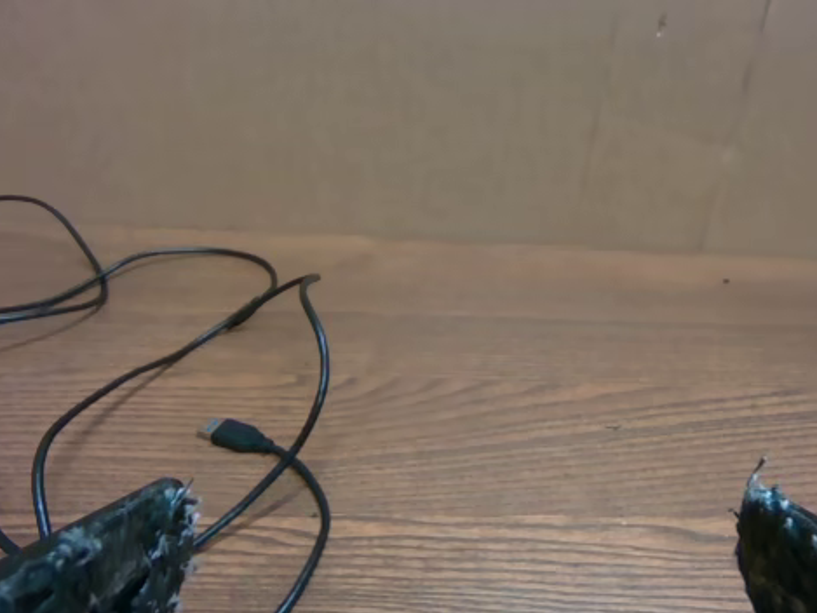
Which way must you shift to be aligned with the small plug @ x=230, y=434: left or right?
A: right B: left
B: left
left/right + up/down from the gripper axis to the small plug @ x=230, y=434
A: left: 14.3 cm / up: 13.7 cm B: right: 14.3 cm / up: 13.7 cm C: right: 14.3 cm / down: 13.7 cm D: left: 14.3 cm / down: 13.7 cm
D: left: 14.3 cm / down: 13.7 cm
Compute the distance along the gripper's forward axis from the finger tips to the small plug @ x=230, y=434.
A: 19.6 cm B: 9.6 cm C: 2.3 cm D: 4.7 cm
A: 19.6 cm
